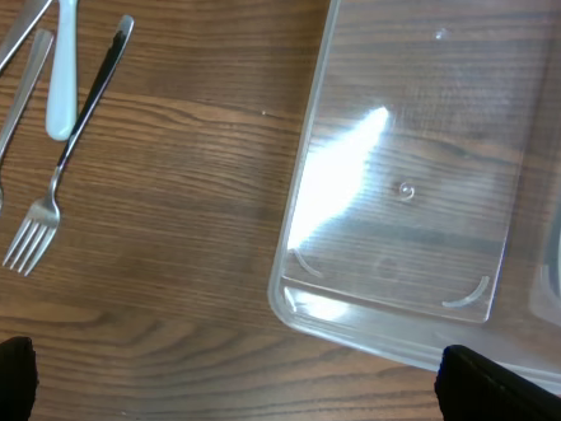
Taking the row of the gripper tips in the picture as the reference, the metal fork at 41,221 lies above it.
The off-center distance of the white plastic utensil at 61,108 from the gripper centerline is 0.129 m left.
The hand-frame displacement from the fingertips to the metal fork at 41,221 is 0.144 m left, 0.067 m down and 0.196 m forward.
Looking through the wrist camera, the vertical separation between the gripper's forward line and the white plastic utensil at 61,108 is 0.008 m up.
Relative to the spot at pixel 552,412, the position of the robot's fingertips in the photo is higher.
